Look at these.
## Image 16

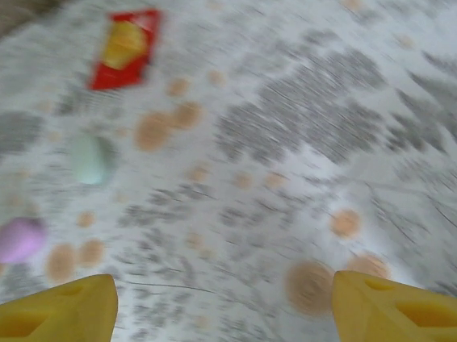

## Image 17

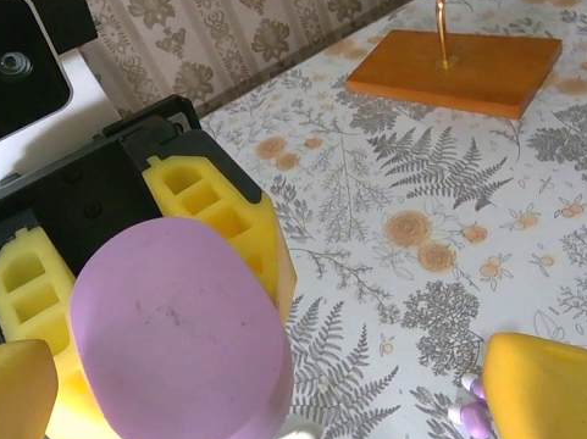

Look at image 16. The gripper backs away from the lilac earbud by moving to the right.
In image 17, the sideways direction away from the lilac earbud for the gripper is left.
